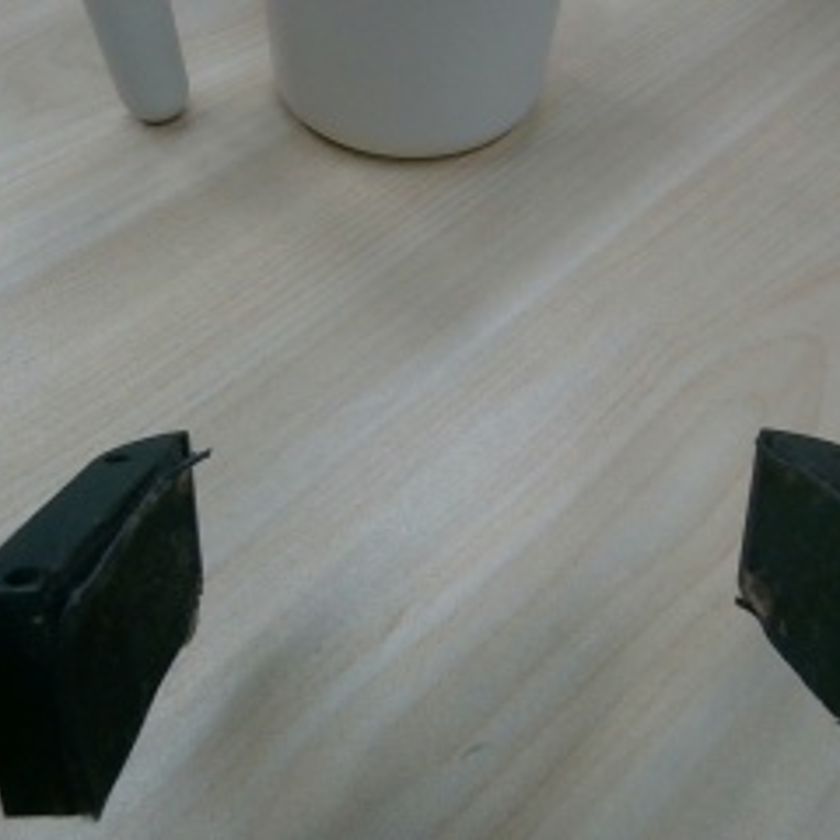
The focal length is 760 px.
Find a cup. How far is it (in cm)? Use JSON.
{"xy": [411, 75], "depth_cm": 16.6}
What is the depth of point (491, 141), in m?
0.19
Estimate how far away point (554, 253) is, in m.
0.17
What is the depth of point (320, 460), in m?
0.14
